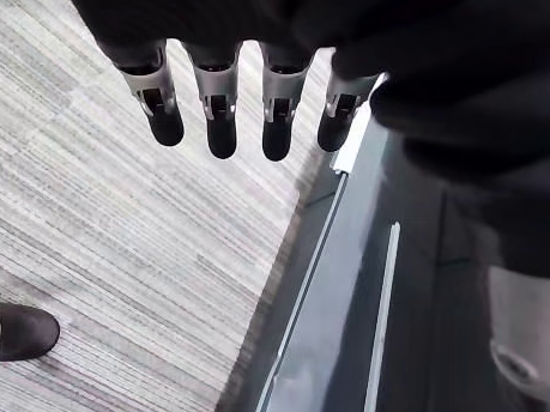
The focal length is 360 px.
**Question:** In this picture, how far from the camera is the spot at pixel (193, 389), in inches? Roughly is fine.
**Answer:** 21 in

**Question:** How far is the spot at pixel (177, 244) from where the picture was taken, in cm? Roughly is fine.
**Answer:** 61 cm

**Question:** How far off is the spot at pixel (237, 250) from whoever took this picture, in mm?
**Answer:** 681 mm

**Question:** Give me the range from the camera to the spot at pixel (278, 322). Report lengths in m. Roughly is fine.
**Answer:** 0.58 m

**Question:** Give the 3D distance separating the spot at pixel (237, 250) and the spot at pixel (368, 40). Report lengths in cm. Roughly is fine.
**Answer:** 63 cm

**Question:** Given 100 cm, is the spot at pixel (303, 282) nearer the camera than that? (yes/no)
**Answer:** Yes

